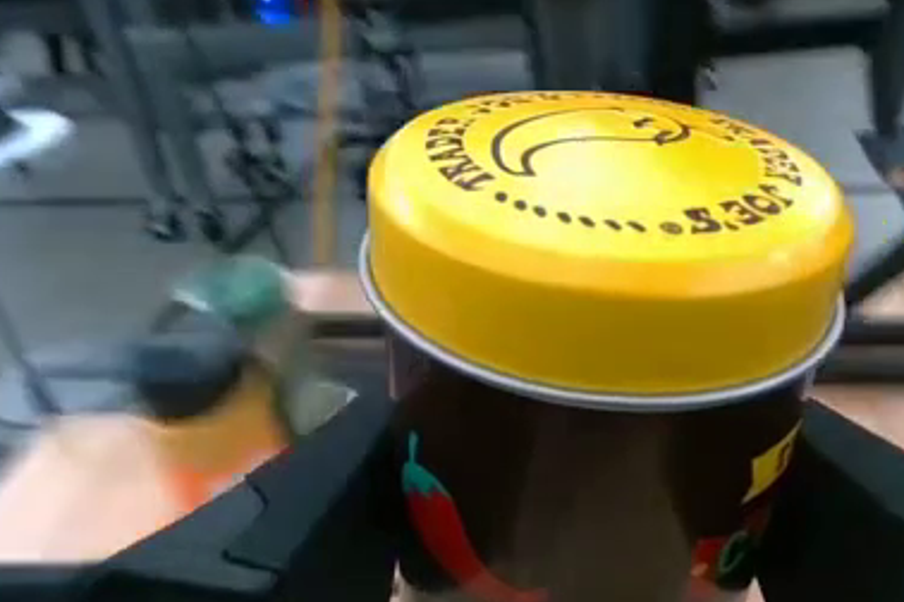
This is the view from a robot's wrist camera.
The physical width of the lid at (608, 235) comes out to 0.04 m.
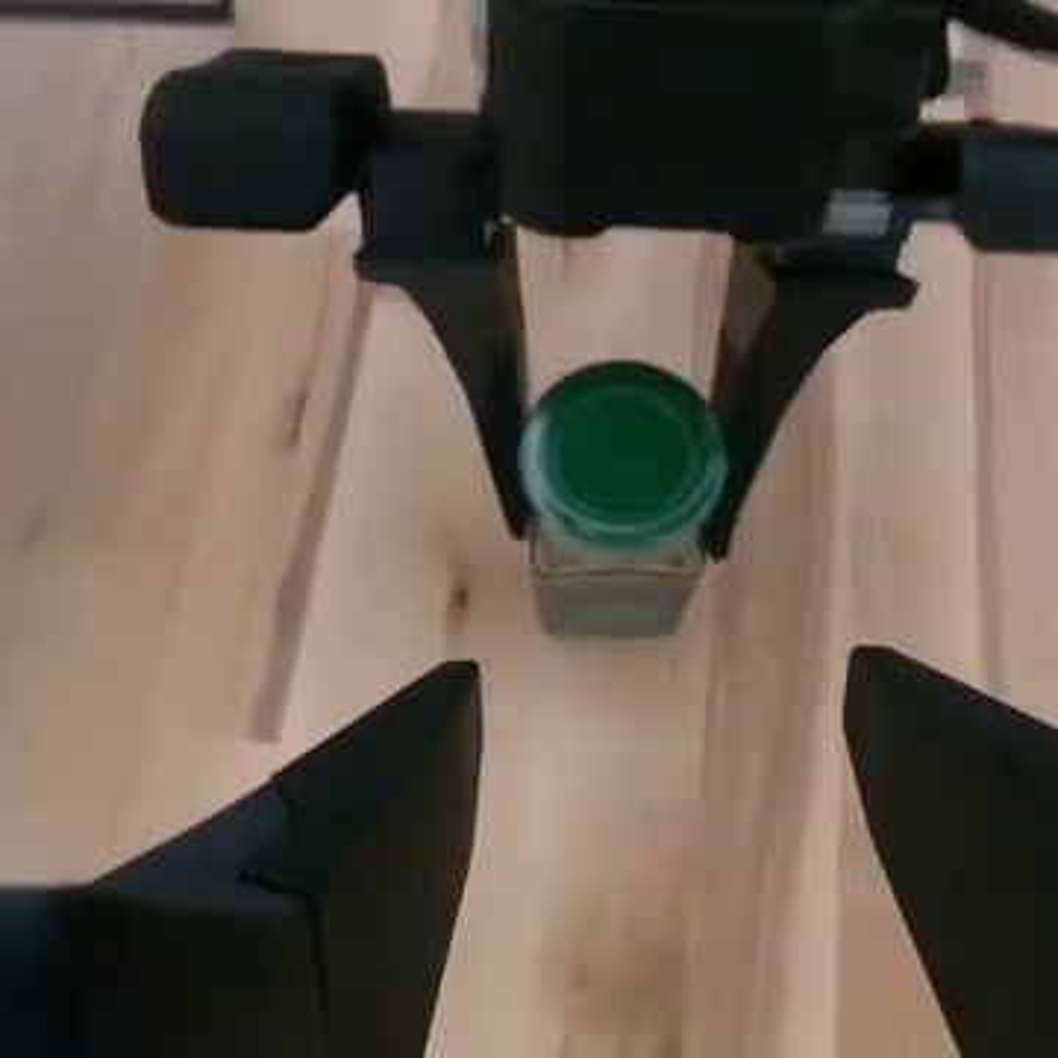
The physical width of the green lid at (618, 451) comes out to 0.04 m.
